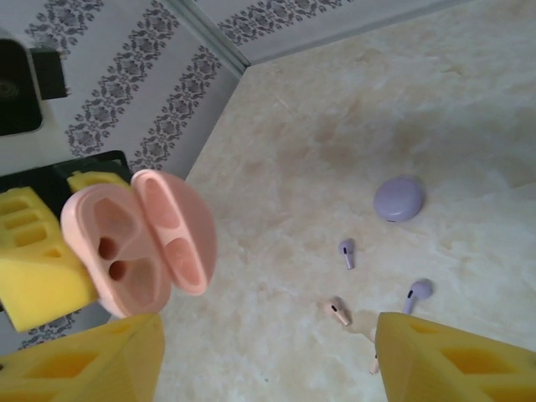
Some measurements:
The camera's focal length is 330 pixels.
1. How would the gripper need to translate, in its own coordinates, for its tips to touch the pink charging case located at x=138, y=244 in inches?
left: 1.8 in, then up: 0.4 in, then forward: 1.1 in
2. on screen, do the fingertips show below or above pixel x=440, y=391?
above
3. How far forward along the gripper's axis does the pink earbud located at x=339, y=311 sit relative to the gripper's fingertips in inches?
approx. 7.2 in
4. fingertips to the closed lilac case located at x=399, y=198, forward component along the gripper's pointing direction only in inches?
approx. 9.2 in
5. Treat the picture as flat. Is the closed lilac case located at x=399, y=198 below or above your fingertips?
above
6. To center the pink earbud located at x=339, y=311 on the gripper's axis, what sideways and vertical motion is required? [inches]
right: 2.9 in, then down: 6.7 in
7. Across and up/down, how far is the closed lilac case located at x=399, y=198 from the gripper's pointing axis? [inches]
right: 5.3 in, then down: 2.7 in
